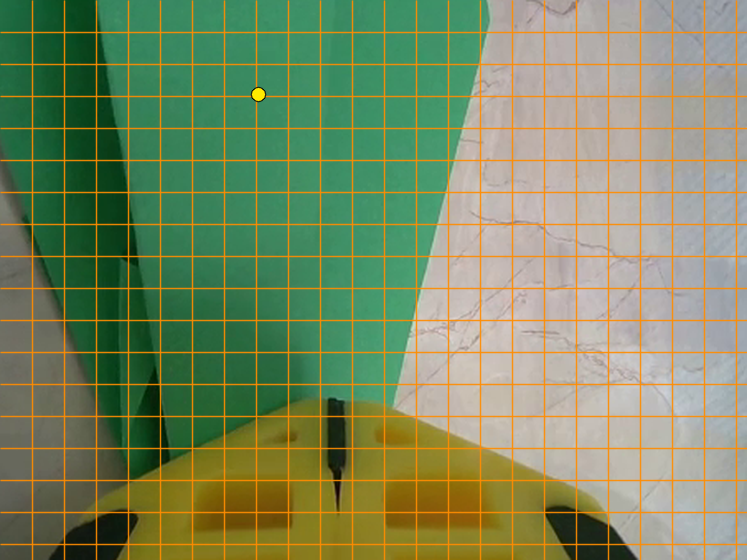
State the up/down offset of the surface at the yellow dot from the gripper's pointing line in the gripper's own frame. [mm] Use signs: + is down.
-46
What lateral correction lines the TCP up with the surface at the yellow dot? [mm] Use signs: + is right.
-11
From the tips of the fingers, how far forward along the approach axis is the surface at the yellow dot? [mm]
16
